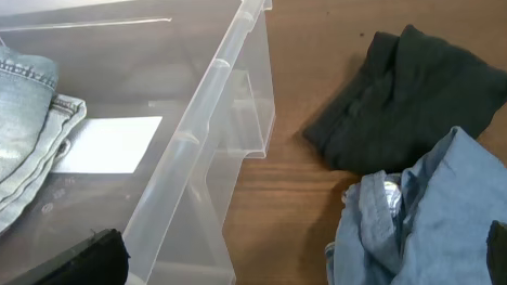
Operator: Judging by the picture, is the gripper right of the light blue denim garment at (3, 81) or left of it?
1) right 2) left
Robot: 1
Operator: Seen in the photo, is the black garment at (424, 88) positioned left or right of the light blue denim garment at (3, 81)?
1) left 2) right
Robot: 2
